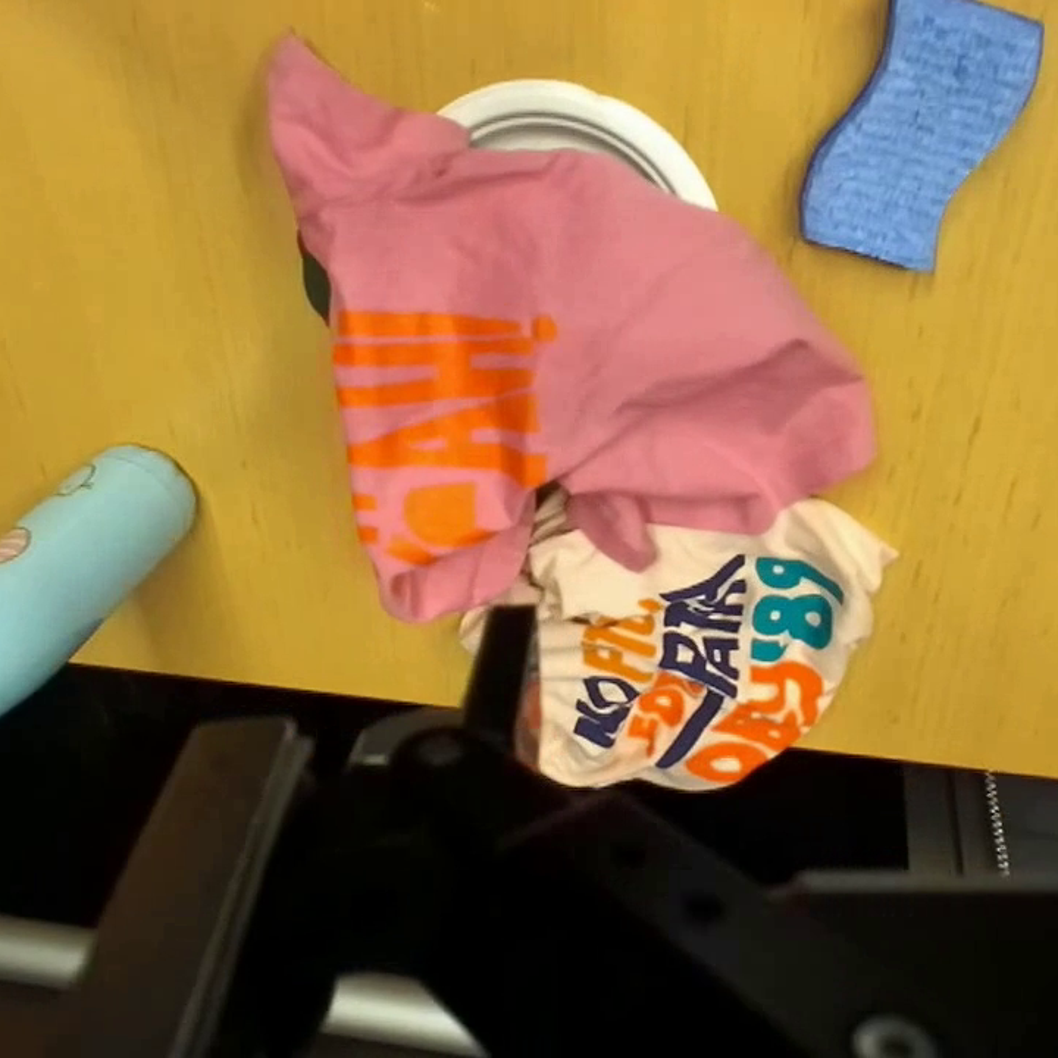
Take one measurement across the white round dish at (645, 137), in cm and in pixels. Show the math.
Actual span ~ 11.4 cm
Opposite edges: (458, 97), (692, 160)
Span in the image = sqrt((692 - 458)**2 + (160 - 97)**2) = 242 px
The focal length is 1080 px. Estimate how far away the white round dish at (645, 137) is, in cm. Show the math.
Distance = focal length * actual span / span in the image = 1080 * 11.4 / 242 = 50.9 cm
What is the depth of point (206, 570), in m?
0.701
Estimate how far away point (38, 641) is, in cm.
55.2
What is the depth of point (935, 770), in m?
0.726
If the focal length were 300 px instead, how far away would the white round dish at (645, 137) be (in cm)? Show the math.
Distance = focal length * actual span / span in the image = 300 * 11.4 / 242 = 14.1 cm
